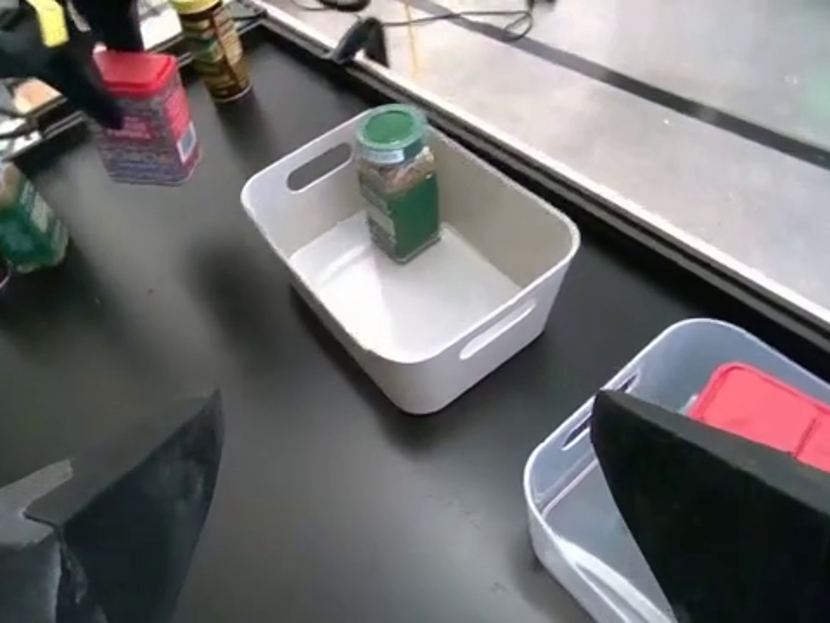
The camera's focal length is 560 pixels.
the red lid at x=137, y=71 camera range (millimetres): 379
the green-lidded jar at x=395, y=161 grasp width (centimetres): 5
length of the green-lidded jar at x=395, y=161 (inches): 4
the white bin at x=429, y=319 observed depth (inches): 15
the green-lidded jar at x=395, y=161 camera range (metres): 0.35
